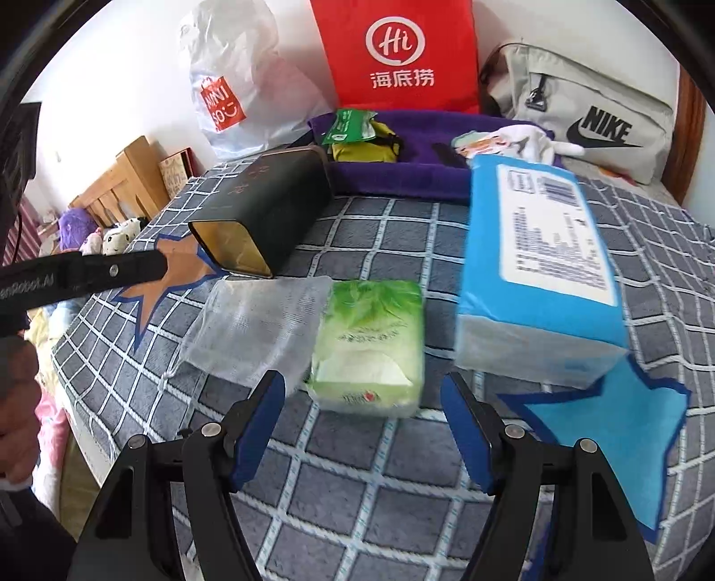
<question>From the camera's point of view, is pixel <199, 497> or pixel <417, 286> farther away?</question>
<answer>Pixel <417, 286>.</answer>
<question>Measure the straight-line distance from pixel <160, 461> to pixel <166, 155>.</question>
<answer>About 1022 millimetres.</answer>
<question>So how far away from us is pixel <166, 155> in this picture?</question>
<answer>About 657 millimetres.</answer>
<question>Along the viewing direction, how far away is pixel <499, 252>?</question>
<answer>About 119 millimetres.</answer>
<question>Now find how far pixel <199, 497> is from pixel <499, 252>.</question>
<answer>About 145 millimetres.</answer>
